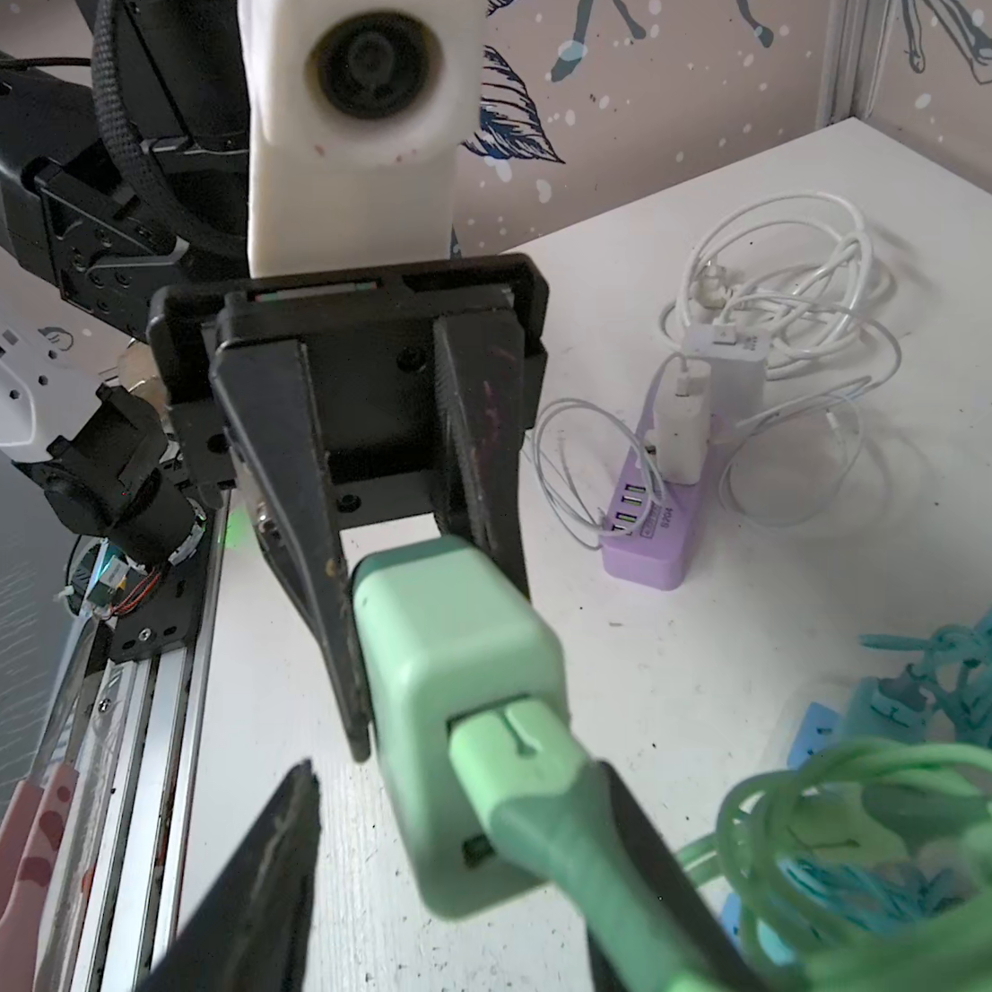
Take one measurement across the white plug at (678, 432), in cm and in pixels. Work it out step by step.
Real size ~ 7.2 cm
Edge pixels: (673, 482), (687, 360)
Size in the image = sqrt((687 - 673)**2 + (482 - 360)**2) = 123 px
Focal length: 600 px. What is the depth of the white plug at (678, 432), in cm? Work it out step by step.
Distance from the camera = focal length * real size / size in the image = 600 * 7.2 / 123 = 35.1 cm
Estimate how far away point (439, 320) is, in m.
0.140
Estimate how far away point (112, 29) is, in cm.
17.0
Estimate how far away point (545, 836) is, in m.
0.065
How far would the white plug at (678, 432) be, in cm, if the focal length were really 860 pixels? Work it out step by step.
Distance from the camera = focal length * real size / size in the image = 860 * 7.2 / 123 = 50.3 cm
